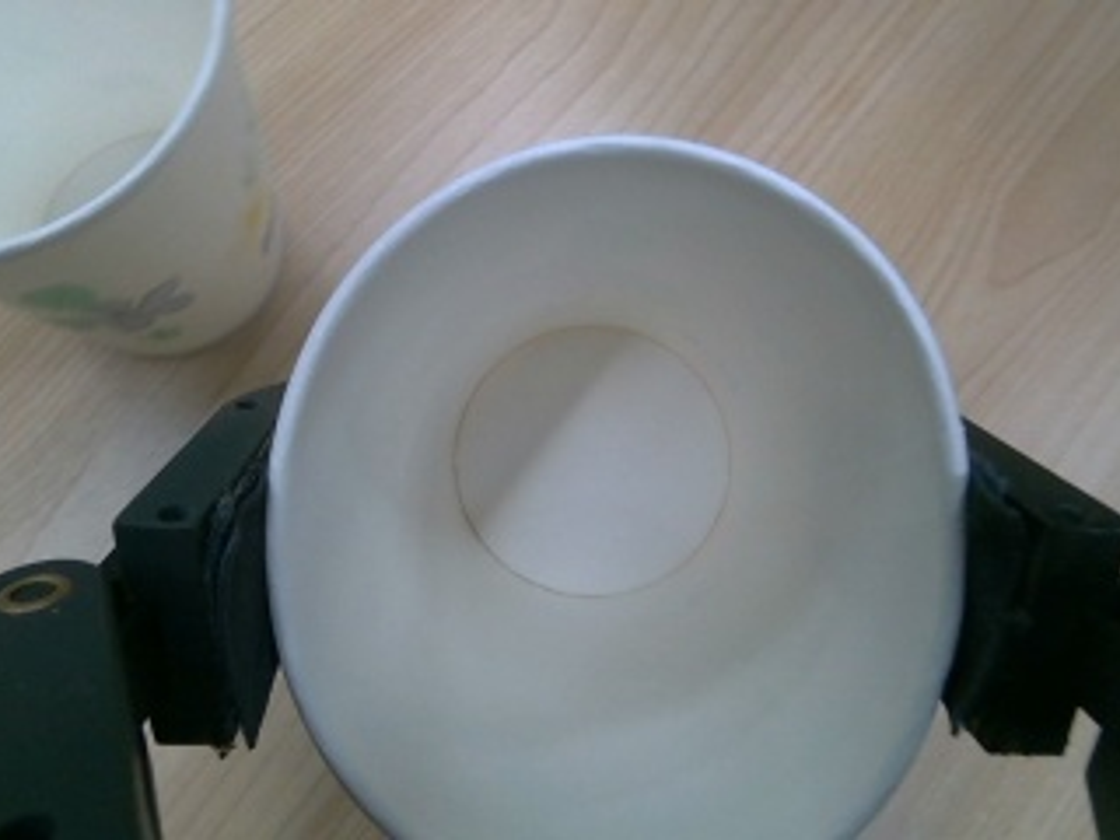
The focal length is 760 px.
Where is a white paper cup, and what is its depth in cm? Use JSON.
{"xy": [614, 488], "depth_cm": 13.9}
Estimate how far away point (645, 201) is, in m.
0.087
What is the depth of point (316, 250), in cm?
17.6
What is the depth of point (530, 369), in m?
0.140
